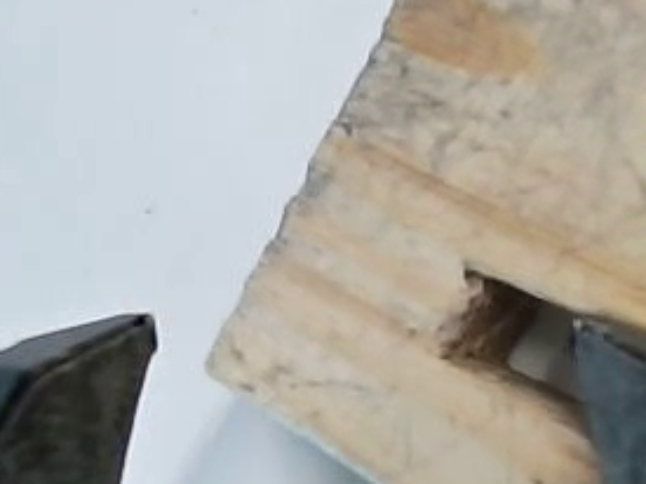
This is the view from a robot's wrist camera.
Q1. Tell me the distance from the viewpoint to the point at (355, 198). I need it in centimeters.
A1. The point at (355, 198) sits about 10.8 cm away.

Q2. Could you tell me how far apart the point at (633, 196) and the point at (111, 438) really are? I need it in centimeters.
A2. About 7.4 cm.

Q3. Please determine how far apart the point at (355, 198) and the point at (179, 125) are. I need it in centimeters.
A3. Close to 8.8 cm.

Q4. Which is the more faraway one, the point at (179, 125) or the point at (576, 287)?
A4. The point at (179, 125), it's more distant.

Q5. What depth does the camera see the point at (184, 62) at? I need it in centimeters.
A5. 18.9 cm.

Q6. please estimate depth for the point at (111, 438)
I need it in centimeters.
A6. It's roughly 8.5 cm from the lens.

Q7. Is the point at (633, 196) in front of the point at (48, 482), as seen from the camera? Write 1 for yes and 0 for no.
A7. 0

